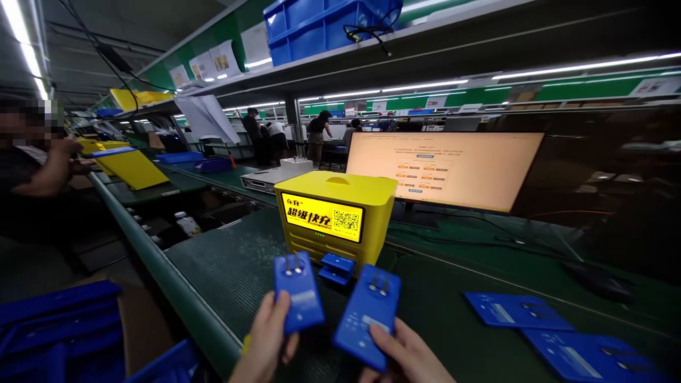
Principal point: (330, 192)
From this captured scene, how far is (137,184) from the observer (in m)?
1.077

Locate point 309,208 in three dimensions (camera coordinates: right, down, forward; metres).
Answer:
(-0.042, 0.043, 0.343)

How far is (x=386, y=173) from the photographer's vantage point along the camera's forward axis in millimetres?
629

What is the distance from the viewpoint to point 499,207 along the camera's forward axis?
539 millimetres

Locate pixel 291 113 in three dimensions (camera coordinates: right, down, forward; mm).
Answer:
(-217, -592, 956)

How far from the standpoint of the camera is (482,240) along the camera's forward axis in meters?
0.522

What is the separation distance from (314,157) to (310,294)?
383.0cm

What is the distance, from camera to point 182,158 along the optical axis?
1974 mm

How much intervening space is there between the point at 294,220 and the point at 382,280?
8.97 inches

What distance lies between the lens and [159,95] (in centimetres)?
132.1

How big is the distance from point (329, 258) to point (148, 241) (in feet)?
2.118

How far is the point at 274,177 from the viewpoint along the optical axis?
950 millimetres

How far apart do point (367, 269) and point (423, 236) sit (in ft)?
1.064

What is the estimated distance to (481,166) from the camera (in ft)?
1.733

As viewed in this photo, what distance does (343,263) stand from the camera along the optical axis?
0.360 metres

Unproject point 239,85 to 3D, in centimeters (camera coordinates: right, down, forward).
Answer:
(-41.2, -64.3, 76.7)

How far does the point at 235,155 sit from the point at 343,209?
492.0 centimetres

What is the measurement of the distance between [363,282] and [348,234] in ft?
0.344
